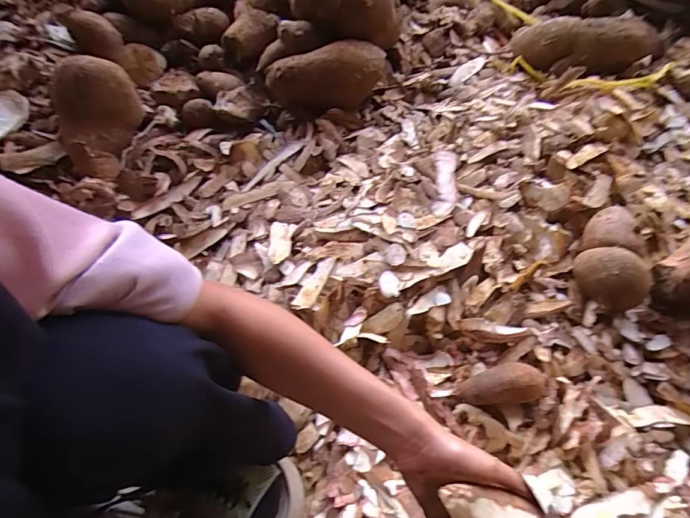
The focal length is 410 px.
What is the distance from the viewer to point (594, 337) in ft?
1.668

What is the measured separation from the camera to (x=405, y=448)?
0.330 metres

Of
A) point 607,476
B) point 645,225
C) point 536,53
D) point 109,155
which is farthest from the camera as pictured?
point 536,53

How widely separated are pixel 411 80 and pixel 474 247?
0.415m

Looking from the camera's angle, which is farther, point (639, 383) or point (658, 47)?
point (658, 47)

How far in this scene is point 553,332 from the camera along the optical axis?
1.710ft

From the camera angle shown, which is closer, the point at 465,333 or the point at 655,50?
the point at 465,333

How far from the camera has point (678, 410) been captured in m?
0.460

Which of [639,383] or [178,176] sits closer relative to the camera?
[639,383]

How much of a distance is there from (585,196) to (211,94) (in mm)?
678

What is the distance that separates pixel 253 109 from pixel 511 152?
49.1 centimetres

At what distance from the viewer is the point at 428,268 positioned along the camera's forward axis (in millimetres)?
579

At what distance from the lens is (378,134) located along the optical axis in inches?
29.33

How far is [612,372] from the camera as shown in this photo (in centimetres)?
48.0

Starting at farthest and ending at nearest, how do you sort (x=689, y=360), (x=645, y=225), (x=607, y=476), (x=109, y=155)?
1. (x=109, y=155)
2. (x=645, y=225)
3. (x=689, y=360)
4. (x=607, y=476)

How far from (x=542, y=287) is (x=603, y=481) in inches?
9.51

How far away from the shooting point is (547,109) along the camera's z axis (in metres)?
0.662

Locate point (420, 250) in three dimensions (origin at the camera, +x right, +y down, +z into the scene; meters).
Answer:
(0.115, -0.012, 0.599)

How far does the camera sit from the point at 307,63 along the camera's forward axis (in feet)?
2.380

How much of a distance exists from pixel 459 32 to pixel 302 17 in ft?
1.155

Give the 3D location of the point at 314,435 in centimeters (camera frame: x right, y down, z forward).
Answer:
(-3.9, 23.5, 54.7)

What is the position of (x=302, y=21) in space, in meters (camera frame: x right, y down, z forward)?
(-0.073, -0.422, 0.730)

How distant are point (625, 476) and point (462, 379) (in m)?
0.206
